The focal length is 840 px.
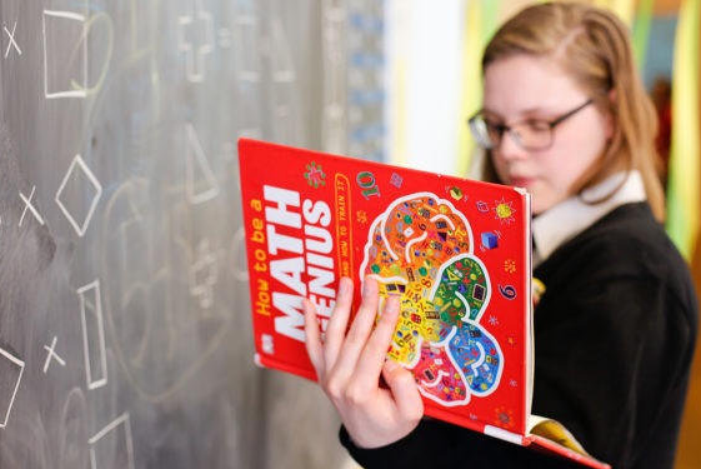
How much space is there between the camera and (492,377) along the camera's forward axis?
764 mm

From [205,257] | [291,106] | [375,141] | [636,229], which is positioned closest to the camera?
[636,229]

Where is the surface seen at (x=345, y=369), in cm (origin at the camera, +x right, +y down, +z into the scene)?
(0, 13, 79)

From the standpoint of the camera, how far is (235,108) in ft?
4.16

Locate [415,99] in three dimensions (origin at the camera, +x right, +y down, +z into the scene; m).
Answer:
(0.20, -0.41, 2.58)

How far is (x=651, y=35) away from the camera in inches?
182

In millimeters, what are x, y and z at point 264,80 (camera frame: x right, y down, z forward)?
(-140, -250, 1372)

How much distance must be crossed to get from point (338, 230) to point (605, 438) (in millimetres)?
352

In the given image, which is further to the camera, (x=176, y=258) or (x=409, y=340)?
(x=176, y=258)

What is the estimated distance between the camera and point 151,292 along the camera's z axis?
1.05 metres

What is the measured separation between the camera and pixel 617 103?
3.52 feet

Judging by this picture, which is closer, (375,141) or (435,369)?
(435,369)

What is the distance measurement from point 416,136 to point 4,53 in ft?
6.45

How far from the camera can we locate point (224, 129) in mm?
1234

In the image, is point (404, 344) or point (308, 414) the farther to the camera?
point (308, 414)

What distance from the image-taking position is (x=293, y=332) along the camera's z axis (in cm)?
89

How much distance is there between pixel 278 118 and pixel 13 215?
0.72 meters

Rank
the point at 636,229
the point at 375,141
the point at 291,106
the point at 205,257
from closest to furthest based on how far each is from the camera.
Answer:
the point at 636,229 → the point at 205,257 → the point at 291,106 → the point at 375,141

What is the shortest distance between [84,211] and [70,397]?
19 centimetres

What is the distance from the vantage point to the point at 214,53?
119 centimetres

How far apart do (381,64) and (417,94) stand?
19.3 inches

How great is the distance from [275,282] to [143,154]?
260 millimetres

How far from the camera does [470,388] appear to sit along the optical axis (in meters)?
0.78
